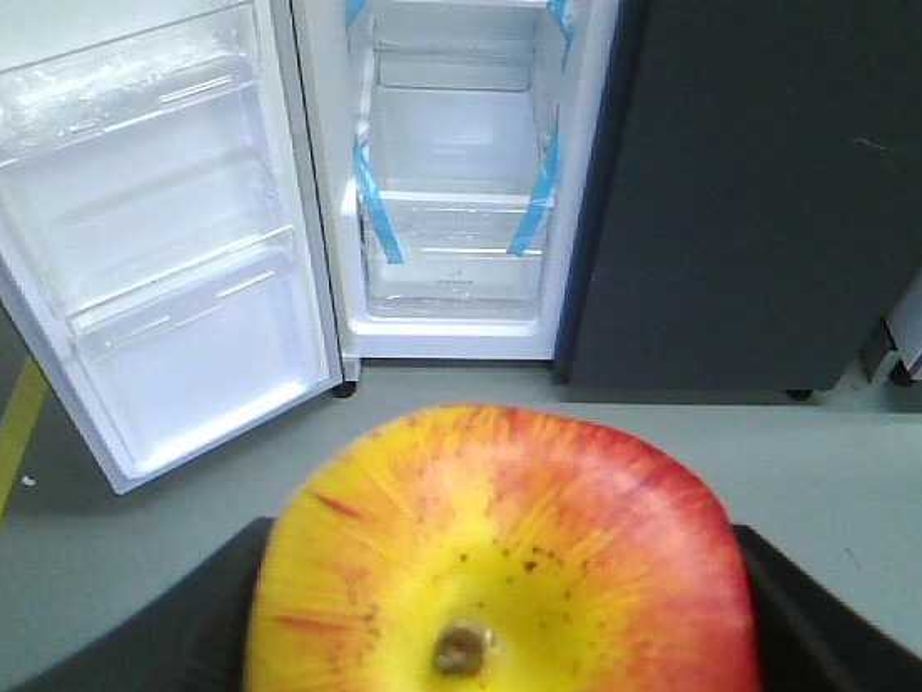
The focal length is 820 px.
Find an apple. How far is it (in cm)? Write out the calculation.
Position in the image: (500, 610)
Endpoints: (254, 603), (749, 603)
Size in the image = 749 - 254 = 495 px
Actual size ~ 5.8 cm
Distance from the camera = focal length * actual size / size in the image = 820 * 5.8 / 495 = 9.6 cm
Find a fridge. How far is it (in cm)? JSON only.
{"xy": [236, 199], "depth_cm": 97.8}
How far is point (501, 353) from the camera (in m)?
1.442
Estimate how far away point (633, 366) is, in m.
1.367
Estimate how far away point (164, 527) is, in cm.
124.4
